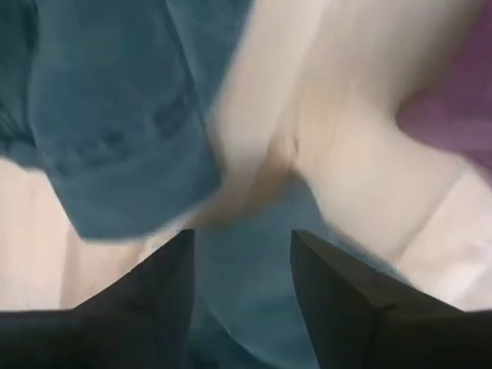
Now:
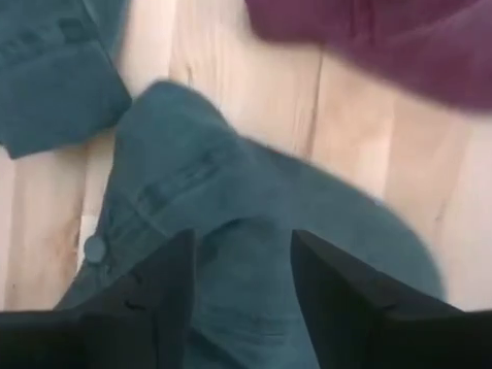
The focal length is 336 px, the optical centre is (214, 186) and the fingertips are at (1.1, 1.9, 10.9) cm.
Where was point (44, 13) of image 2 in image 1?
[139, 102]
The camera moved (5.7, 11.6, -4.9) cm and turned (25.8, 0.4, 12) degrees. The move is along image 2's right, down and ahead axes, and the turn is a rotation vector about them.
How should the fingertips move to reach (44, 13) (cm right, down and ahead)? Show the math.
In image 1: (139, 102)
Lens distortion: small
Without the rotation = (139, 102) rotated by (-25.8, -0.4, -12) degrees = (137, 273)
Parallax in y = 273 − 13 = 260 px
Pixels from centre = 273 − 186 = 87 px
Depth = (focal length × move down − pixels from centre × move ahead) / parallax = (336 × 11.6 − 87 × (-4.9)) / 260 = (3897.6 − (-426.3)) / 260 = 4323.9 / 260 = 16.6 cm
Right of the camera = (x − centre x) × depth / focal length = (44 − 214) × 16.6 / 336 = -8.4 cm
Down from the camera = (y − centre y) × depth / focal length = (13 − 186) × 16.6 / 336 = -8.5 cm
From the fingertips = (right, down, depth) − fingertips = (-8.4, -8.5, 16.6) − (1.1, 1.9, 10.9) = (-9.5, -10.4, 5.7) cm
Between the fingers? no
